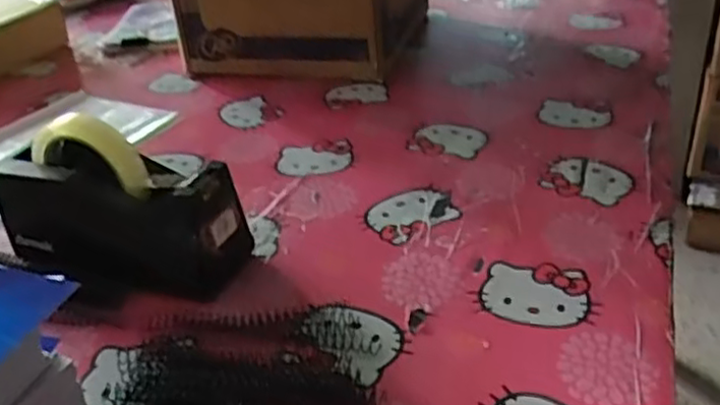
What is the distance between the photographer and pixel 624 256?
0.57m

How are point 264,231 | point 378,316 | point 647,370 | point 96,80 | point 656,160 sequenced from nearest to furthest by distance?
point 647,370 < point 378,316 < point 264,231 < point 656,160 < point 96,80

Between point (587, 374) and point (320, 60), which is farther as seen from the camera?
point (320, 60)

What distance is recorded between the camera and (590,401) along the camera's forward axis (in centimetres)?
45.6

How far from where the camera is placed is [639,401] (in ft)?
1.49

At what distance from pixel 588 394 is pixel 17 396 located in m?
0.34

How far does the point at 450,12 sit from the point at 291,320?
80.6cm

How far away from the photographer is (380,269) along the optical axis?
22.63 inches

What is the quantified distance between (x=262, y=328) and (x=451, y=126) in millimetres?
357

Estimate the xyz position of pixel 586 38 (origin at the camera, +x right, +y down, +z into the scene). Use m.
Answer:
(0.309, -0.224, 0.981)

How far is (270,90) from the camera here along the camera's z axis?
0.90 m

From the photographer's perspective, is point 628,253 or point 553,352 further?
point 628,253

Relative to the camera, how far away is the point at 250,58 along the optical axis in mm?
924

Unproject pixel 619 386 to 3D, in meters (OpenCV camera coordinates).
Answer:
(0.167, 0.118, 0.464)

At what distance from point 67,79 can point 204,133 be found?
28.9 cm

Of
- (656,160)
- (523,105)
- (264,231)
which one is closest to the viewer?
(264,231)

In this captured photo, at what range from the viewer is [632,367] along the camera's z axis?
0.47 m

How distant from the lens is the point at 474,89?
0.87 metres

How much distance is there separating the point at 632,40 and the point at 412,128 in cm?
44.7

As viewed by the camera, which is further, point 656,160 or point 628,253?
point 656,160

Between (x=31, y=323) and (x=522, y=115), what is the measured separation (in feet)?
1.90

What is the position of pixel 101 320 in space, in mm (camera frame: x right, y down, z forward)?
(-197, 89, 539)

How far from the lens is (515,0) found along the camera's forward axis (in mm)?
1193
